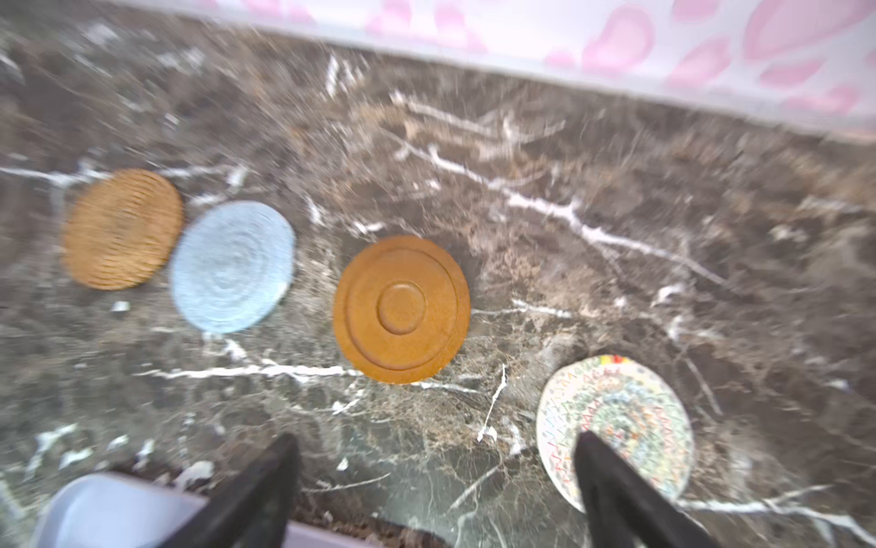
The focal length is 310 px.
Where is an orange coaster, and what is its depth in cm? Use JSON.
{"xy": [403, 305], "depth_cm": 24.5}
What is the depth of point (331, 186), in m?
0.28
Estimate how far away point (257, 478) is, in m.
0.07
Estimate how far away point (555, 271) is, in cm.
25.2
